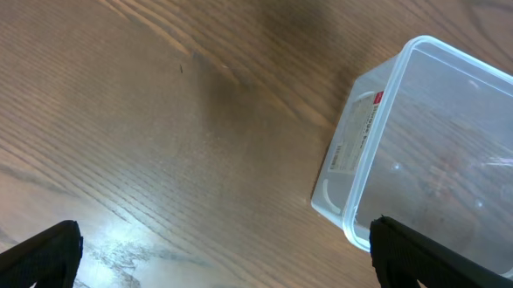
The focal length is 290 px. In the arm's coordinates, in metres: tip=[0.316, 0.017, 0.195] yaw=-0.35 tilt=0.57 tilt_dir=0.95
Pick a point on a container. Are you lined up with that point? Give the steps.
Container: at (417, 169)
Going straight down, the gripper lands at: (201, 180)
Error right in the image ≈ 0.256 m
Error up in the image ≈ 0.013 m
Image right, in the arm's axes = (cos(yaw), sin(yaw)) = (cos(-0.35), sin(-0.35)) = (0.939, -0.343)
Image up, in the arm's axes = (-sin(yaw), cos(yaw)) = (0.343, 0.939)
Move = error right × image right + error up × image up = 0.256 × (0.939, -0.343) + 0.013 × (0.343, 0.939) = (0.245, -0.076) m
Target = tip + move = (0.316, 0.017) + (0.245, -0.076) = (0.561, -0.059) m
Length of the move = √(0.245² + (-0.076)²) = 0.257 m
Lined up (within 0.02 m)? 0.257 ≥ 0.02, so no
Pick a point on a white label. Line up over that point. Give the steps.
White label: at (357, 130)
Going straight down, the gripper lands at: (201, 180)
Error right in the image ≈ 0.135 m
Error up in the image ≈ 0.050 m
Image right, in the arm's axes = (cos(yaw), sin(yaw)) = (cos(-0.35), sin(-0.35)) = (0.939, -0.343)
Image up, in the arm's axes = (-sin(yaw), cos(yaw)) = (0.343, 0.939)
Move = error right × image right + error up × image up = 0.135 × (0.939, -0.343) + 0.050 × (0.343, 0.939) = (0.144, 0.001) m
Target = tip + move = (0.316, 0.017) + (0.144, 0.001) = (0.460, 0.018) m
Length of the move = √(0.144² + 0.001²) = 0.144 m
Lined up already (within 0.02 m)? 0.144 ≥ 0.02, so no
